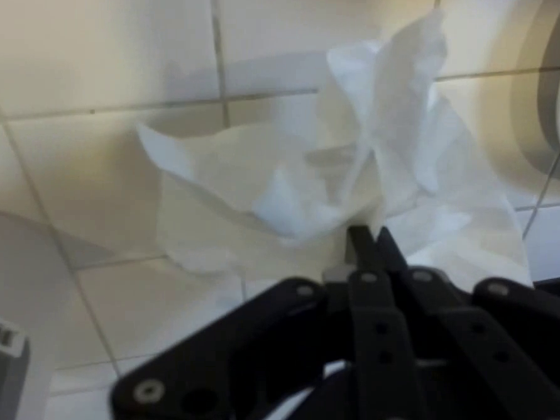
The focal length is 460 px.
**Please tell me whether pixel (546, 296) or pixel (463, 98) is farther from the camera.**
pixel (463, 98)

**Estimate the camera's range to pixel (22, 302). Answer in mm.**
250

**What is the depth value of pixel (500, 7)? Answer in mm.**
235

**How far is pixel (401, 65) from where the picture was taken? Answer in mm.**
149

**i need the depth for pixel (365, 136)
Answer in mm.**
155

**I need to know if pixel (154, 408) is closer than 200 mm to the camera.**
Yes.

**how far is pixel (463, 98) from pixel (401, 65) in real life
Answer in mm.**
137

